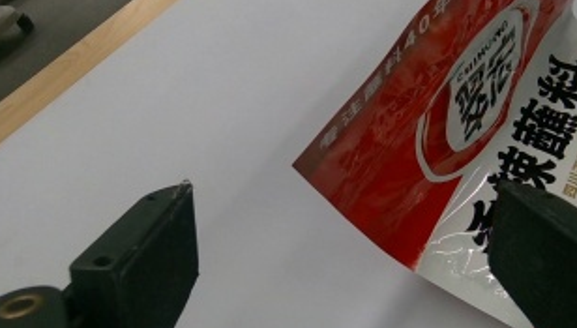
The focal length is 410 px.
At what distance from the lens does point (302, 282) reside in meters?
0.223

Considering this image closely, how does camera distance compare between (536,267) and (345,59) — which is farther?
(345,59)

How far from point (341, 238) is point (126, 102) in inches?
8.54

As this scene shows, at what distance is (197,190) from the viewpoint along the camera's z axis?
0.275m

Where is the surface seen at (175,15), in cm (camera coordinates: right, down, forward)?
(-10.7, -14.0, 39.5)

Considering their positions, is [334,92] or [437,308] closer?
[437,308]

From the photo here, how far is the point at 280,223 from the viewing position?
246mm

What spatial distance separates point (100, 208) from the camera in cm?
28.4

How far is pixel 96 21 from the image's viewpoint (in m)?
1.560

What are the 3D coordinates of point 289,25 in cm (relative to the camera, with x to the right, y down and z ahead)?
(0.1, -11.7, 35.1)

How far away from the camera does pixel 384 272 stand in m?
0.216

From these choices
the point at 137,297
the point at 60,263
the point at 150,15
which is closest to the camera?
the point at 137,297

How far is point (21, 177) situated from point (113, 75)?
112mm

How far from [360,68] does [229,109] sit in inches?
4.04

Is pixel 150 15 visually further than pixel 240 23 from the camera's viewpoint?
Yes

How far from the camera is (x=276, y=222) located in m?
0.248

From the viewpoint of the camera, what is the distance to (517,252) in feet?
0.280

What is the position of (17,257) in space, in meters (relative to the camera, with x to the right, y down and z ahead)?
(-0.182, 0.063, 0.275)

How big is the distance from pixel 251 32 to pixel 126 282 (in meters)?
0.318

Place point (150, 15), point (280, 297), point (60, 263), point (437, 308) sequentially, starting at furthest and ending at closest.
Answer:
point (150, 15)
point (60, 263)
point (280, 297)
point (437, 308)

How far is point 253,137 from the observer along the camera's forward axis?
29.0 cm

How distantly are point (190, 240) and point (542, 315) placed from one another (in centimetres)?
7.7

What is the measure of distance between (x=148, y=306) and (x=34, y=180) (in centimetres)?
29.0
